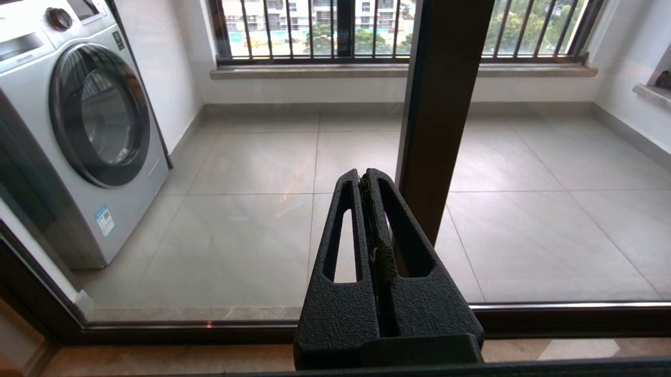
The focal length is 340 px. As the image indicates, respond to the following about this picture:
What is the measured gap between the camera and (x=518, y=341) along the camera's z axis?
3.238 ft

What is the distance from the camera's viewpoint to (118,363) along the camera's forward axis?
0.952 m

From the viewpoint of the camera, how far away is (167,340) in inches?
39.66

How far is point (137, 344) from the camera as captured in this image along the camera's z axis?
39.83 inches

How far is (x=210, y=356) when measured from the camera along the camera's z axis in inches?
37.75

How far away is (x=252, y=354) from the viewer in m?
0.958
